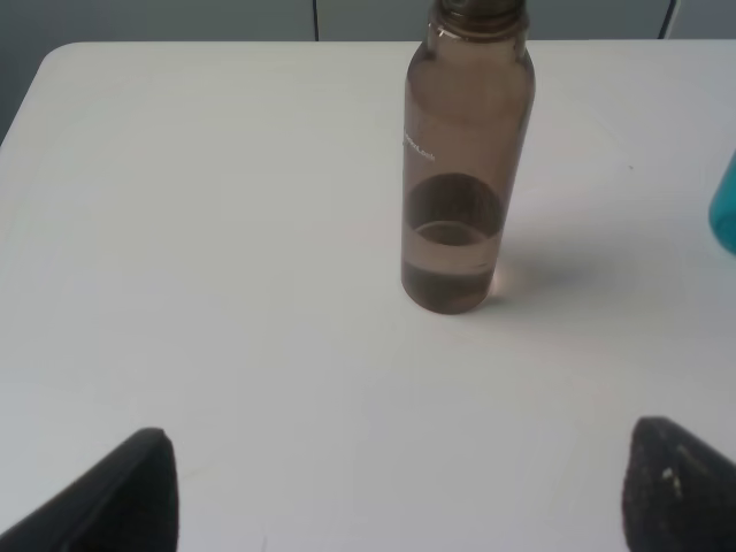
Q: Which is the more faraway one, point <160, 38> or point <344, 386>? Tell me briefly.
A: point <160, 38>
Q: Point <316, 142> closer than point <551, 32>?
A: yes
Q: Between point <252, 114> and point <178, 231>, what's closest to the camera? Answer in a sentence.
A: It looks like point <178, 231> is nearer.
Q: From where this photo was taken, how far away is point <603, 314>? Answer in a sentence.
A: I'd estimate 45.9 centimetres.
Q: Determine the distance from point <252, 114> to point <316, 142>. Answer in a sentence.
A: It's about 6.5 centimetres.
